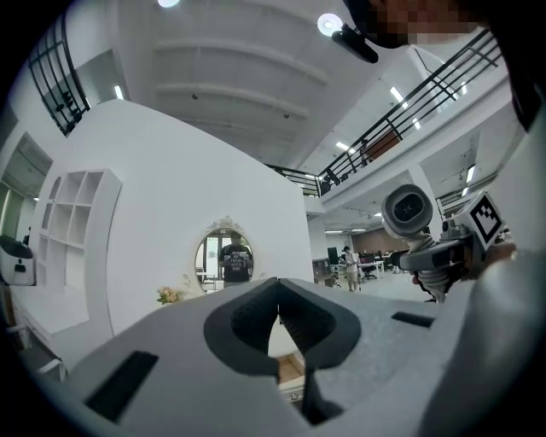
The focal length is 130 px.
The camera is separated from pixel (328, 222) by 489 cm.
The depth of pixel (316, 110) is 359 cm.
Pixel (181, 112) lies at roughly 319 cm from the camera.
